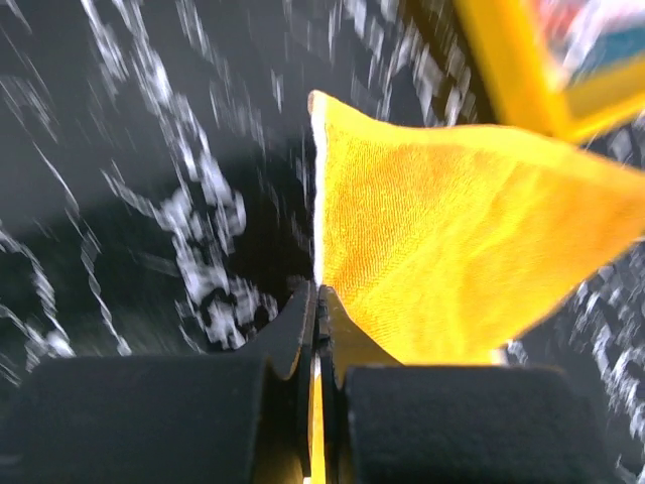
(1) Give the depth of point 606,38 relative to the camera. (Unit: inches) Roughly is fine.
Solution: ~14 inches
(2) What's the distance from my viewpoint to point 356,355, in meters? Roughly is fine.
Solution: ~0.08 meters
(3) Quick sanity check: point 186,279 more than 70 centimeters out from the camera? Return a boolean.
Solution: False
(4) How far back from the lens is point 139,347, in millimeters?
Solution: ~250 millimeters
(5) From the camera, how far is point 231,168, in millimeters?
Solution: ~275 millimeters
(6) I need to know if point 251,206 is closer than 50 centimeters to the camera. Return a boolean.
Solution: True
